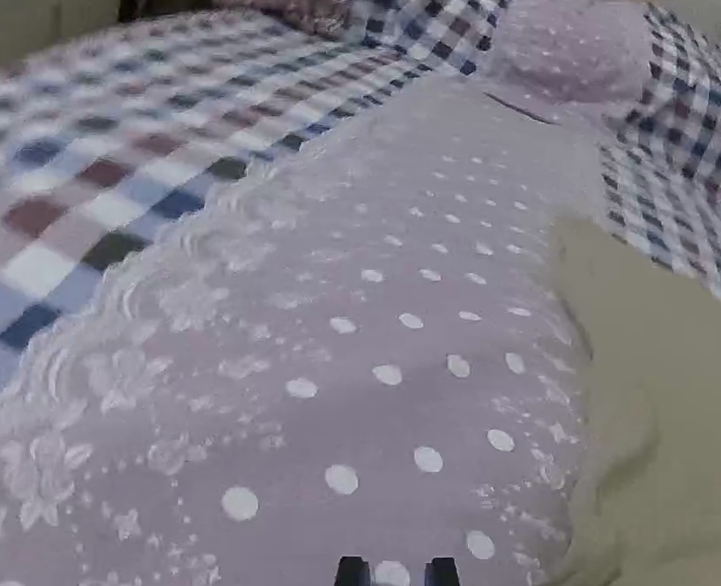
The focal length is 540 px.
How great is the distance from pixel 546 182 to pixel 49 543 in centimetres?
47.2

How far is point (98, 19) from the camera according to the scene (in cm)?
89.3

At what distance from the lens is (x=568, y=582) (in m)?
0.134

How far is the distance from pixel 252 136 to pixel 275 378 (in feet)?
0.770

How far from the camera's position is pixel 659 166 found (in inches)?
28.03

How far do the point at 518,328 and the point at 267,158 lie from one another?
185 millimetres

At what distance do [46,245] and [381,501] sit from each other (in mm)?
163

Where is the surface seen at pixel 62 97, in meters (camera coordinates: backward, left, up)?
(-0.339, 0.214, 0.157)

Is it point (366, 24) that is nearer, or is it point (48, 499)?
point (48, 499)

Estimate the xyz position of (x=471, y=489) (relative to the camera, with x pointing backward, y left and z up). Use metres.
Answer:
(-0.153, -0.033, -0.058)

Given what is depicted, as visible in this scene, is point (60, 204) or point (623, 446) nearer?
point (623, 446)

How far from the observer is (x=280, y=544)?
125mm

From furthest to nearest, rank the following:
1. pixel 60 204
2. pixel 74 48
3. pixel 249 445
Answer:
pixel 74 48, pixel 60 204, pixel 249 445

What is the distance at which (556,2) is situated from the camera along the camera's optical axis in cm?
74.2

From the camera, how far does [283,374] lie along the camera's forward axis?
0.166 m

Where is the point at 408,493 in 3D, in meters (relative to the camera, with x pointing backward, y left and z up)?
(-0.146, -0.014, -0.057)

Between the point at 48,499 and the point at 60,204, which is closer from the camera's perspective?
the point at 48,499

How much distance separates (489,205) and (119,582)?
34.5 centimetres

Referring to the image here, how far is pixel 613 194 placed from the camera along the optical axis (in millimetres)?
527

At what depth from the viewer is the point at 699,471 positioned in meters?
0.183

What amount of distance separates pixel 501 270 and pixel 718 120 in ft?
2.248

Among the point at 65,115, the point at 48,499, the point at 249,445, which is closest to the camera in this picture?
the point at 48,499

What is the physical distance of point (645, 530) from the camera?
0.505ft
